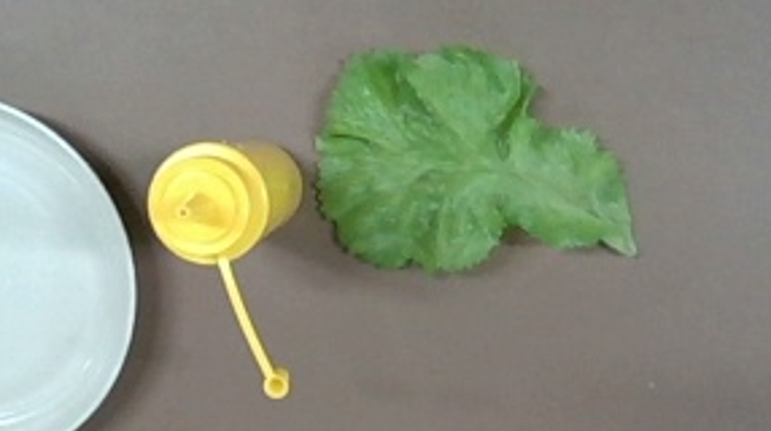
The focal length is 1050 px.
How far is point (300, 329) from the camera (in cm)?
55.5
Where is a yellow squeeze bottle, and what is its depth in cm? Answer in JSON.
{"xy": [217, 192], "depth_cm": 39.0}
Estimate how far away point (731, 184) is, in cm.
52.4
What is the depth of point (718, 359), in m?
0.541
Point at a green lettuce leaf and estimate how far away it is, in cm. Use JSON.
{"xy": [432, 157], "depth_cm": 52.0}
